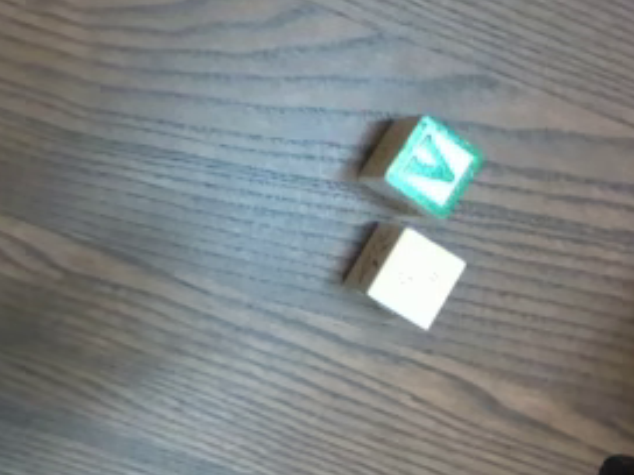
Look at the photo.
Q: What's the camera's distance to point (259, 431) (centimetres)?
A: 32.0 centimetres, roughly.
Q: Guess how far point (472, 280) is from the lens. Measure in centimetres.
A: The depth is 34.1 centimetres.
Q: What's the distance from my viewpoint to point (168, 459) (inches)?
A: 12.2 inches, roughly.
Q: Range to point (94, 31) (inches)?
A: 11.4 inches.
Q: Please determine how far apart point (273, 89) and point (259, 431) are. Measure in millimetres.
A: Roughly 143 millimetres in a straight line.
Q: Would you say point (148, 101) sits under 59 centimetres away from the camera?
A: yes
